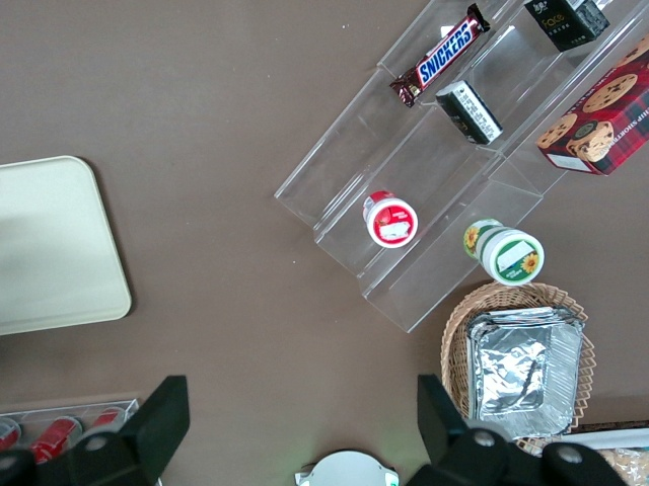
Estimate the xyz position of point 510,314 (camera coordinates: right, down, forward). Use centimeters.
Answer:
(26.5, 11.0, 59.5)

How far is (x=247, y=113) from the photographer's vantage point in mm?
550

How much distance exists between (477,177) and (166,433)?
517 millimetres

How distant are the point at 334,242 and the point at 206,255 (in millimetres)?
194

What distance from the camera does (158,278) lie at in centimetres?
61.6

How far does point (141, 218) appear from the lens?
1.931 feet

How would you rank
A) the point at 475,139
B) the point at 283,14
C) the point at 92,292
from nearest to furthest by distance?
the point at 475,139, the point at 283,14, the point at 92,292

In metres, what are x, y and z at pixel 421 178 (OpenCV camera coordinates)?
(0.133, -0.090, 0.590)

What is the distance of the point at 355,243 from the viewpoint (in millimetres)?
599

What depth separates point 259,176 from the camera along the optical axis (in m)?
0.577

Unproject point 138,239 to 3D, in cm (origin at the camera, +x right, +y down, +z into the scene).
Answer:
(-28.5, -0.1, 59.8)

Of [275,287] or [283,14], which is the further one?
[275,287]

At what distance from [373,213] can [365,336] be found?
310mm

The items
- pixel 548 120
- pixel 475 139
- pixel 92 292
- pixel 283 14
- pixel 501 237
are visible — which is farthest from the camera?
pixel 92 292

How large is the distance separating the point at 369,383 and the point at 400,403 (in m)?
0.069

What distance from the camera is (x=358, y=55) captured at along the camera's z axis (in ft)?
1.752

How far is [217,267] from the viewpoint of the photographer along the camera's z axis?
61.3cm

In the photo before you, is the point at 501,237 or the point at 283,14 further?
the point at 283,14

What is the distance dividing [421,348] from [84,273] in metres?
0.539

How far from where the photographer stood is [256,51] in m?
0.527

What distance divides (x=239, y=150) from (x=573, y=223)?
508mm

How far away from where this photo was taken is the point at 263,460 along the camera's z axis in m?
0.722
